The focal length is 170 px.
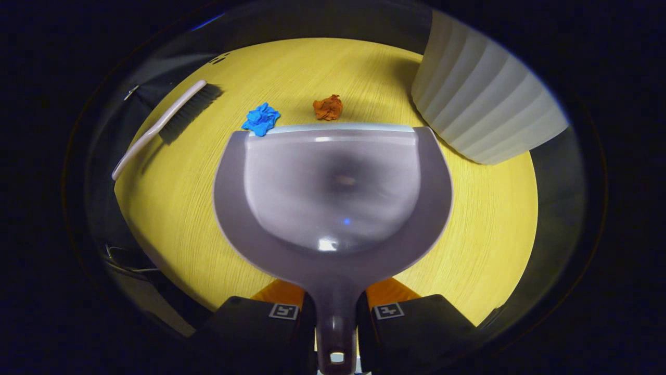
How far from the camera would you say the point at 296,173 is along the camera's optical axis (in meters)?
0.157

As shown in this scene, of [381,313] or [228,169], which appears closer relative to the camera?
[381,313]

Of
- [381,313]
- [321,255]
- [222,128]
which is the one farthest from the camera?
[222,128]

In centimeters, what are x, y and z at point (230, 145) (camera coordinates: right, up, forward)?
(-10.7, 5.4, 14.1)

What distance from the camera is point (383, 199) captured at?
15.0cm

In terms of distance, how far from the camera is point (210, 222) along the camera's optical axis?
0.458ft

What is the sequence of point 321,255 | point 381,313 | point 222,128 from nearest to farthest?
1. point 381,313
2. point 321,255
3. point 222,128

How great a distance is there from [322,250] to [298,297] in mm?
60

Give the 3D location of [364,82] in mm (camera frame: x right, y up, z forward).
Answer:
(47, 187, 197)

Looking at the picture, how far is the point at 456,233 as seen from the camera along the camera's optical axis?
14.0 centimetres

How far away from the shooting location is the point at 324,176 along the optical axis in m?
0.156

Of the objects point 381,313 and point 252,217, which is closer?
point 381,313

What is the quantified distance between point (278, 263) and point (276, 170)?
0.326 ft

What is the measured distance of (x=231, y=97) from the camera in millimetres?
190

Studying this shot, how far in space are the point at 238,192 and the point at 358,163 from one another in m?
0.122

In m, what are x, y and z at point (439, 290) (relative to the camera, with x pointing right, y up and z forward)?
(0.116, -0.123, 0.123)

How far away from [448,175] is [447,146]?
0.079 m

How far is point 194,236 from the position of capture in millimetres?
135

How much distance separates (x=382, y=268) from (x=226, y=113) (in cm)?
28.2

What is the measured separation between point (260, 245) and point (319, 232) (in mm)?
53

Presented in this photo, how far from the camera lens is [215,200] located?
115 millimetres

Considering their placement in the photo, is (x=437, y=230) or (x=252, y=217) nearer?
(x=437, y=230)

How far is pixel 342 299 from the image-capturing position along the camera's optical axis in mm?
86
